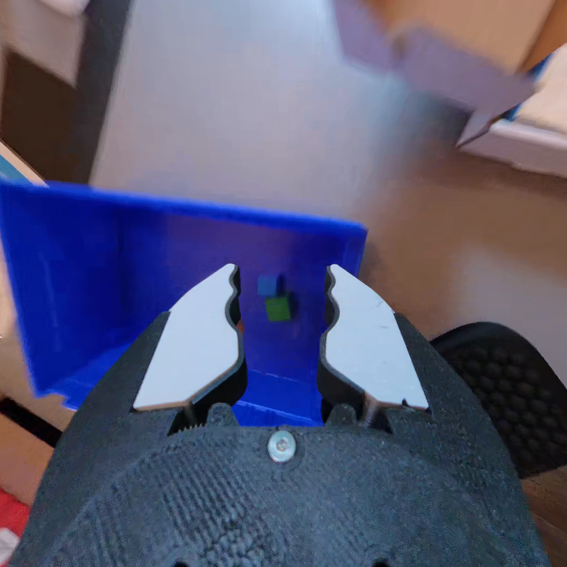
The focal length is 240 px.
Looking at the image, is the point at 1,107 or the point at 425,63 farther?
the point at 1,107

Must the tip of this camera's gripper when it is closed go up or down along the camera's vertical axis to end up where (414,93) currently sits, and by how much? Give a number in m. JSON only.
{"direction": "up", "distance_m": 0.149}

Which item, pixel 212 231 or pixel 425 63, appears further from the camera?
pixel 212 231

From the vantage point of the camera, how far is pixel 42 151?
0.28 metres

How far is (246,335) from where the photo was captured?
292mm

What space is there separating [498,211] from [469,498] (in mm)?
247

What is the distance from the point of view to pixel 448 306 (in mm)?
238

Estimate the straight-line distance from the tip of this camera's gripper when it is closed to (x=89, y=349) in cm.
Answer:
28.3

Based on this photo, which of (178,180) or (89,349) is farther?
(89,349)

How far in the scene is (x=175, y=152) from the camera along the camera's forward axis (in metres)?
0.25

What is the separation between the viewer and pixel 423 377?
0.225ft

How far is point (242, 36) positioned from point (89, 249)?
0.26m

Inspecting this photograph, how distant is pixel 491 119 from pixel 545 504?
170.7cm

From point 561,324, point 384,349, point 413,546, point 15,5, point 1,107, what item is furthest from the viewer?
point 1,107

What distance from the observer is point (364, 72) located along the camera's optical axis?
20.1 cm

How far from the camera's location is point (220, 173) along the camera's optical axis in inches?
9.76

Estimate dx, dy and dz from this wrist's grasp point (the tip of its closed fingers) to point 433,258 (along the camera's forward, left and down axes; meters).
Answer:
(0.084, -0.145, -0.015)

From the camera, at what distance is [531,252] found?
21.1 centimetres

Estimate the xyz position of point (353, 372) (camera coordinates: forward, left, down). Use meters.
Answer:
(0.070, -0.021, 0.026)

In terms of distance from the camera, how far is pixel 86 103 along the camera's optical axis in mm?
256

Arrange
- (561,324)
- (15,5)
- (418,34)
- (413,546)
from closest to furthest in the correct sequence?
(413,546) < (418,34) < (561,324) < (15,5)

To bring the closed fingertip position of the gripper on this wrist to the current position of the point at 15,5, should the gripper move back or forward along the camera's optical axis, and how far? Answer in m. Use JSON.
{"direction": "forward", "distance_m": 0.099}

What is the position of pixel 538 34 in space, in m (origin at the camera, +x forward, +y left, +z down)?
(0.172, -0.185, -0.180)

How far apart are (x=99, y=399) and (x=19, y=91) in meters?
0.41

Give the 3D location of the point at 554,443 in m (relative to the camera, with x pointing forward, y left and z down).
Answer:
(0.235, -0.267, 0.158)

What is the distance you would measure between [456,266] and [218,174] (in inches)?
9.99

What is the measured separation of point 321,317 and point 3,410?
1.953 ft
